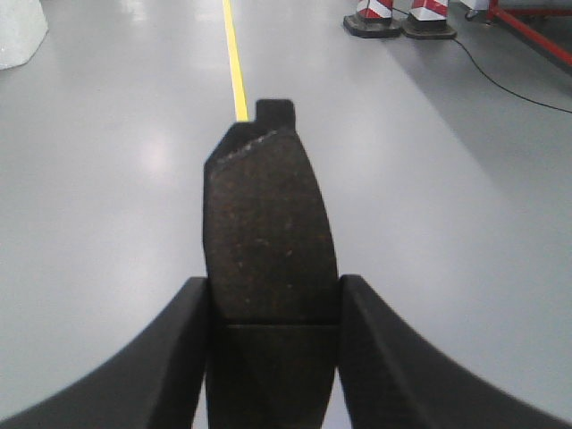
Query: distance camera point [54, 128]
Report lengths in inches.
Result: ~80.4 inches.
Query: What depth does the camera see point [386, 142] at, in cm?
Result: ~204.0 centimeters.
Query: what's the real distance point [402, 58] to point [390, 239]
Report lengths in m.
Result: ~1.666 meters.
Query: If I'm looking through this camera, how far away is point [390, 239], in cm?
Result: ~155.8 centimeters.
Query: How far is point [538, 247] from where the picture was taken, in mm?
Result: ~1544 millimeters.
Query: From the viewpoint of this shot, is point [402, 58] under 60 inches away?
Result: Nope.
